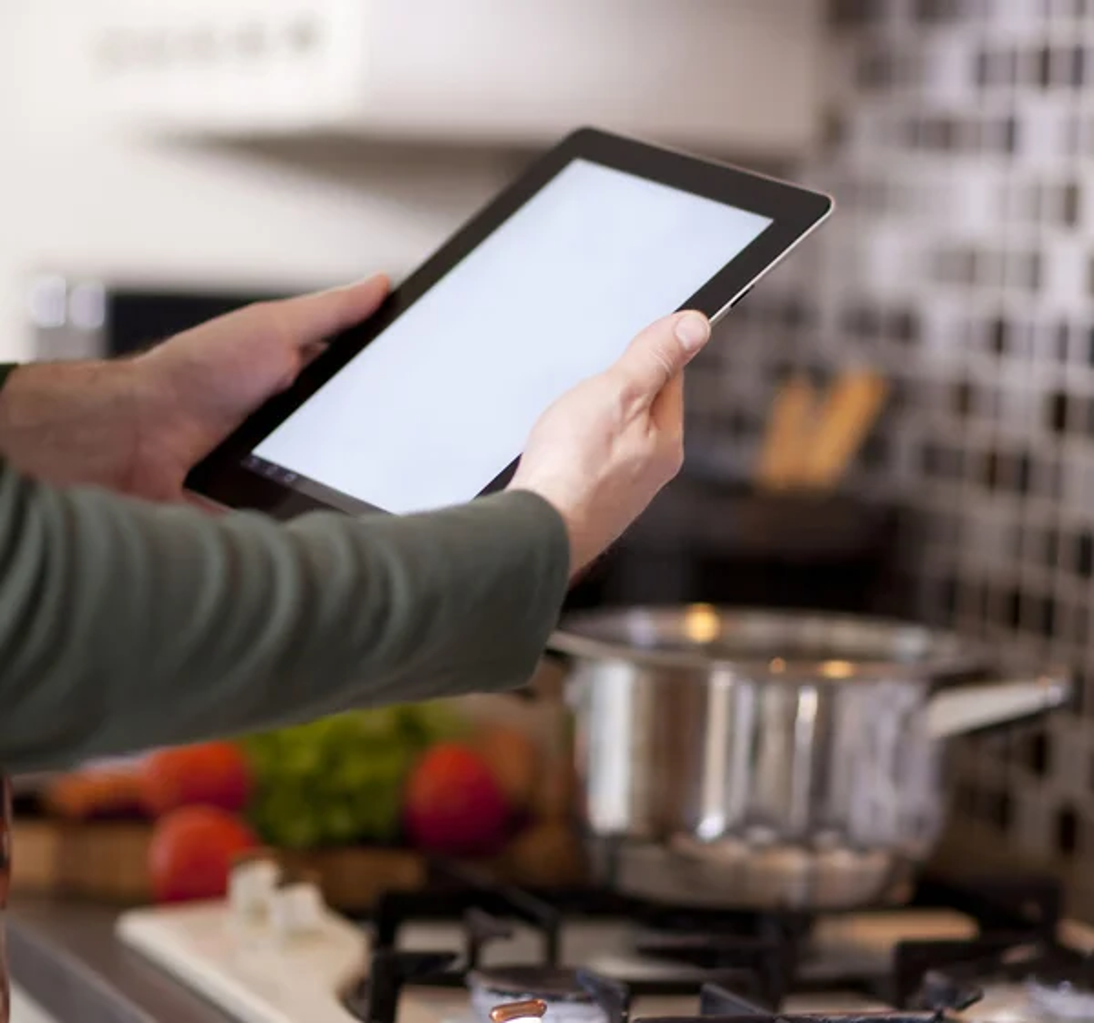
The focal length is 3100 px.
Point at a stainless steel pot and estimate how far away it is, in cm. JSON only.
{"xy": [774, 748], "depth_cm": 188.4}
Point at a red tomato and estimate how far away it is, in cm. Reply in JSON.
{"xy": [196, 777], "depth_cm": 202.7}
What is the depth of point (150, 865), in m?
2.02
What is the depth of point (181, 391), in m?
1.71
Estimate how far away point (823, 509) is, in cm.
262.3
